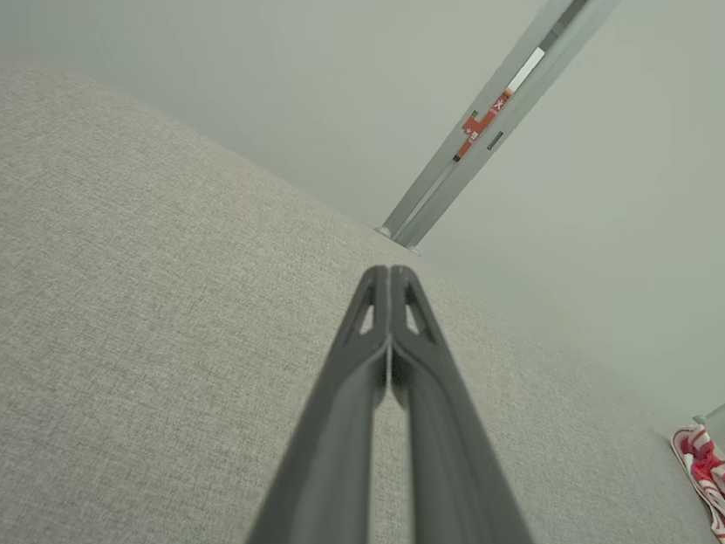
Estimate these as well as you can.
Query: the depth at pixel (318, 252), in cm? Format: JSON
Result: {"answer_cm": 35.9}
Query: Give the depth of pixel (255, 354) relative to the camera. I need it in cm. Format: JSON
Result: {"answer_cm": 24.6}
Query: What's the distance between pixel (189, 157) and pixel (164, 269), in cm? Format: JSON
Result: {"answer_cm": 15.0}
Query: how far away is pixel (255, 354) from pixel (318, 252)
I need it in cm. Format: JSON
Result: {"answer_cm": 13.2}
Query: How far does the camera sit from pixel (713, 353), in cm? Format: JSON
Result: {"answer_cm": 93.6}
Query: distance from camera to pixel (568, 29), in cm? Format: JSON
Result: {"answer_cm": 60.3}
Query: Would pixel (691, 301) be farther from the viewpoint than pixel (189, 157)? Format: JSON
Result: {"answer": true}
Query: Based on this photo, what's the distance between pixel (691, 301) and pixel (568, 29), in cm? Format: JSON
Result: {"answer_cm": 62.8}
